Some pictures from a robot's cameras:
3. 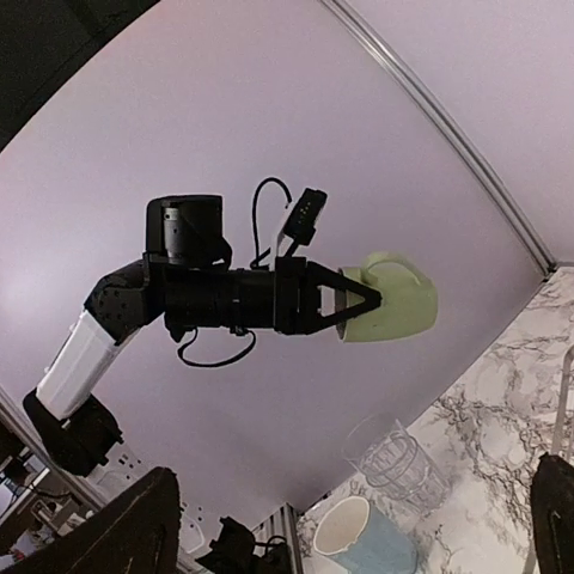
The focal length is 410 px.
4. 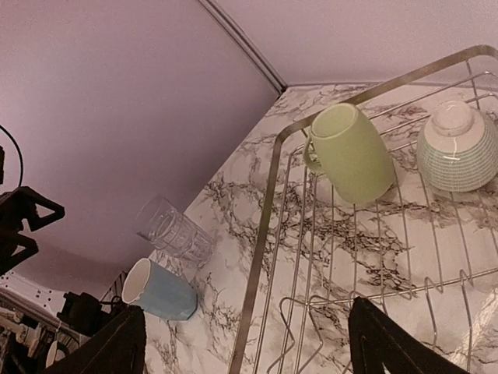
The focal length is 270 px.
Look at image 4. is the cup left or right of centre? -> right
